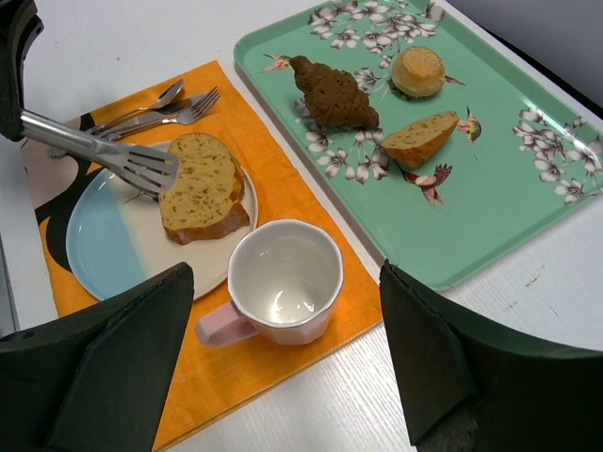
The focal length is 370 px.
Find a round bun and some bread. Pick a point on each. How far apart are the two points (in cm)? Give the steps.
Round bun: at (417, 71), depth ≈ 45.3 cm
Bread: at (202, 207), depth ≈ 38.7 cm
Offset in the image plane ≈ 30.3 cm
Depth offset = 45.3 - 38.7 = 6.6 cm
Distance = √(offset in the image plane² + depth offset²) = √(30.3² + 6.6²) = 31.0 cm
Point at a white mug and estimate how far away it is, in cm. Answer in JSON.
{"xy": [285, 266], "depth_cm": 32.8}
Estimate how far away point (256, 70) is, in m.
0.524
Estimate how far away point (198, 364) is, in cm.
33.9
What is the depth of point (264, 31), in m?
0.546
